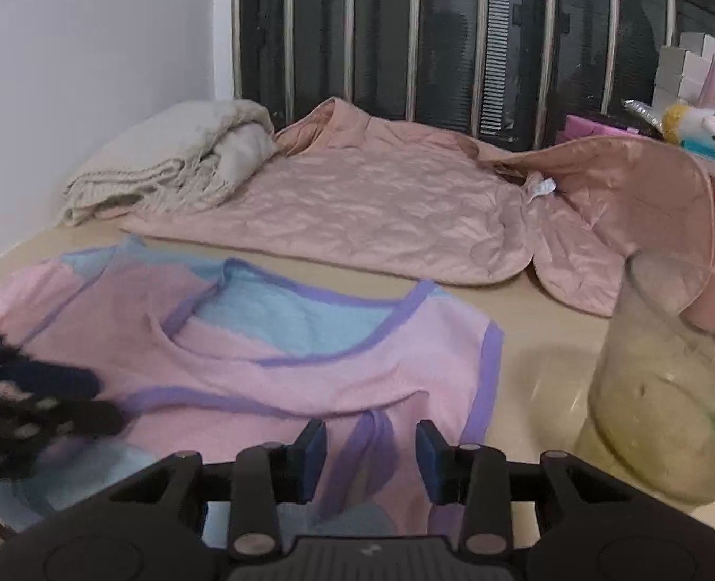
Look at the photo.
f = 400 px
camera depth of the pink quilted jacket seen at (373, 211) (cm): 43.3
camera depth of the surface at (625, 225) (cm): 36.8
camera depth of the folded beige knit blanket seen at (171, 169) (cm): 46.0
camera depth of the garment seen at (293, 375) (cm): 21.0
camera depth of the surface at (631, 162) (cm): 38.2
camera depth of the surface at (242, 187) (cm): 51.4
